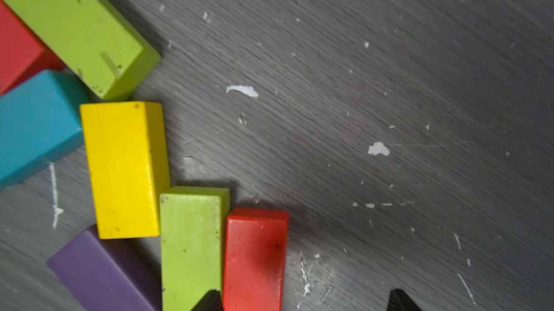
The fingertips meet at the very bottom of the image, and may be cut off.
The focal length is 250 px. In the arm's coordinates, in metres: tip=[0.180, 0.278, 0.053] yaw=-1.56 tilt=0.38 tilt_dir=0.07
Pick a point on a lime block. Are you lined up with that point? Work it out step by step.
Lime block: pixel (189, 247)
Going straight down, the gripper lands at: (314, 254)
Offset right in the image ≈ -0.060 m
Offset up in the image ≈ 0.009 m
Image right, in the arm's axes = (cos(yaw), sin(yaw)) = (cos(-1.56), sin(-1.56)) = (0.011, -1.000)
Image up, in the arm's axes = (-sin(yaw), cos(yaw)) = (1.000, 0.011)
Move = offset right × image right + offset up × image up = -0.060 × (0.011, -1.000) + 0.009 × (1.000, 0.011) = (0.008, 0.060) m
New position = tip + move = (0.180, 0.278) + (0.008, 0.060) = (0.188, 0.338) m
Length of the move = √(0.008² + 0.060²) = 0.061 m
Lined up (within 0.02 m)? 0.061 ≥ 0.02, so no
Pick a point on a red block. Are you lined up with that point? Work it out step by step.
Red block: pixel (254, 274)
Going straight down, the gripper lands at: (314, 254)
Offset right in the image ≈ -0.029 m
Offset up in the image ≈ -0.005 m
Image right, in the arm's axes = (cos(yaw), sin(yaw)) = (cos(-1.56), sin(-1.56)) = (0.011, -1.000)
Image up, in the arm's axes = (-sin(yaw), cos(yaw)) = (1.000, 0.011)
Move = offset right × image right + offset up × image up = -0.029 × (0.011, -1.000) + (-0.005) × (1.000, 0.011) = (-0.005, 0.029) m
New position = tip + move = (0.180, 0.278) + (-0.005, 0.029) = (0.175, 0.307) m
Length of the move = √((-0.005)² + 0.029²) = 0.029 m
Lined up (within 0.02 m)? 0.029 ≥ 0.02, so no
